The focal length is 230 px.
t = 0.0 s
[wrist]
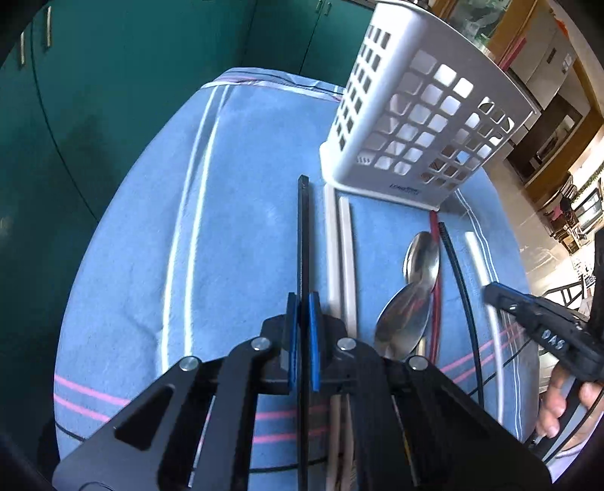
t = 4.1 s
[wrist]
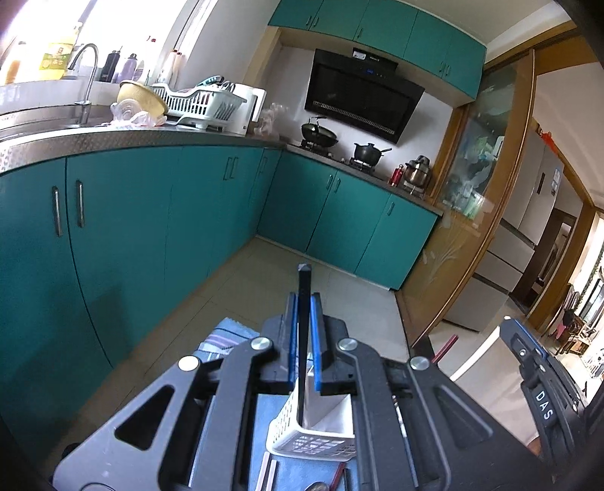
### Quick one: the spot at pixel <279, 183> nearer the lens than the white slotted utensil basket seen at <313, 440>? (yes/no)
no

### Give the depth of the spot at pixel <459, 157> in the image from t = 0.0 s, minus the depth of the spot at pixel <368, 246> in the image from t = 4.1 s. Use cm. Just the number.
-161.1

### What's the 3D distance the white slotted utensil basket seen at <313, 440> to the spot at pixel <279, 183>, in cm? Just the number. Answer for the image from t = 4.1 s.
166.8

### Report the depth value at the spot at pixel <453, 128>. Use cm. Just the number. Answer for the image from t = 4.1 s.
165.1

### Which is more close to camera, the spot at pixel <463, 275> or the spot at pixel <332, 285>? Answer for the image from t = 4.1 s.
spot at pixel <463, 275>

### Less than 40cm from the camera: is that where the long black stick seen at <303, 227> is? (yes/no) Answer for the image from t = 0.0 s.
yes

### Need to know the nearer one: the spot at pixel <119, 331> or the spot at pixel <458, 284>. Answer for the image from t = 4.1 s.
spot at pixel <119, 331>

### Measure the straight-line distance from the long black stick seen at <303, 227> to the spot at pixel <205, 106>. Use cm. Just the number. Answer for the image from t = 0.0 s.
17.8

